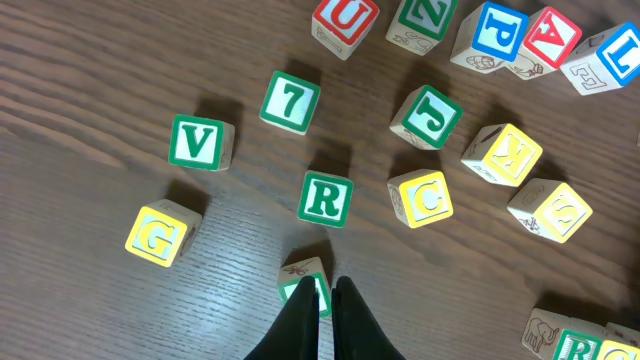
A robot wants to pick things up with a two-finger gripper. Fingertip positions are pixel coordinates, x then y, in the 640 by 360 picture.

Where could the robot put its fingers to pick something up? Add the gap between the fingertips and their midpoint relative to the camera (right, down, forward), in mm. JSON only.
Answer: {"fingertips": [[285, 186], [361, 202]], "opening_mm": 53, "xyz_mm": [1, 10, 221]}

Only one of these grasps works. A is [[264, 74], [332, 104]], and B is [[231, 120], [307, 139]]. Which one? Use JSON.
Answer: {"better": "A", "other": "blocked"}

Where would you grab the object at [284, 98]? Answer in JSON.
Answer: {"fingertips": [[254, 94], [328, 121]]}

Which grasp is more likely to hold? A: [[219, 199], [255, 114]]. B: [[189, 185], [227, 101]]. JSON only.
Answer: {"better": "B", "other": "blocked"}

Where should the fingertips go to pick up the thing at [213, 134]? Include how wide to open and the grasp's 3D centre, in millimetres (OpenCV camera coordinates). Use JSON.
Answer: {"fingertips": [[168, 136], [249, 151]], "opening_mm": 54, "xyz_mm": [-75, -24, 214]}

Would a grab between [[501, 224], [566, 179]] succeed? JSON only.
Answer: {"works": true}

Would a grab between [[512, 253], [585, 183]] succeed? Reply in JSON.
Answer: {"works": true}

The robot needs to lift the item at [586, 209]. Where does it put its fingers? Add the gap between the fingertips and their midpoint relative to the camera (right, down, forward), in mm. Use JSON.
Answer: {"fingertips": [[507, 239], [568, 174]], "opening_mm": 63, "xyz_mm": [154, 19, 230]}

